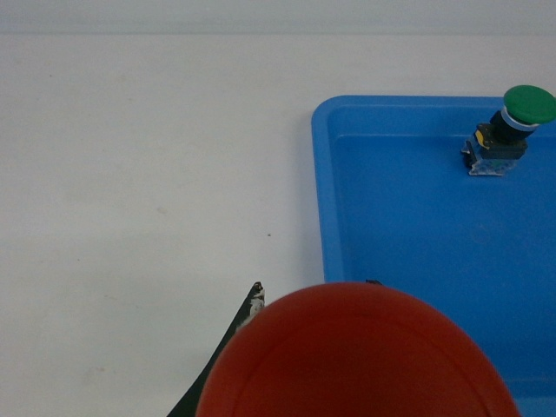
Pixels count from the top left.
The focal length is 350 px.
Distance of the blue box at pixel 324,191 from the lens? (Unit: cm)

approximately 26.8 cm

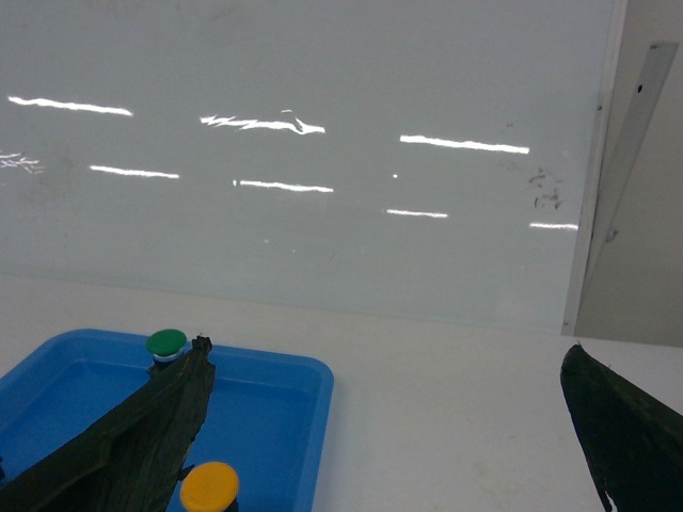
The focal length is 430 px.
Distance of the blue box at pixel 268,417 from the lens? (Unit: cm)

approximately 43.9 cm

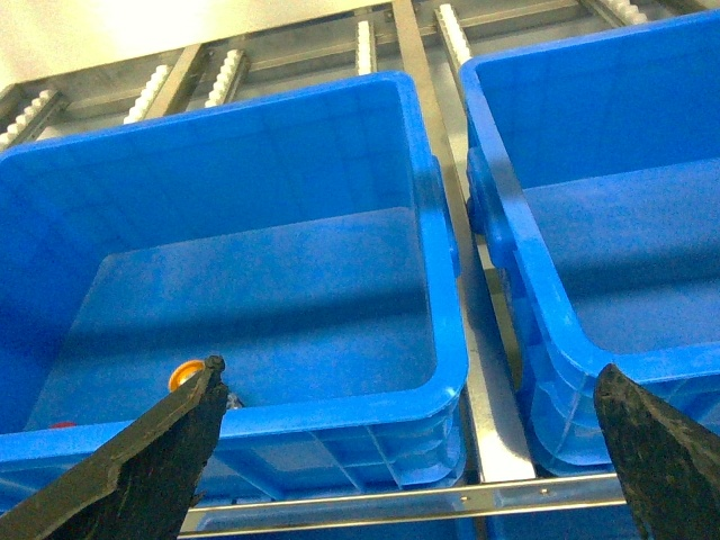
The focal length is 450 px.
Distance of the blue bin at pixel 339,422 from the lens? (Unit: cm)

approximately 20.9 cm

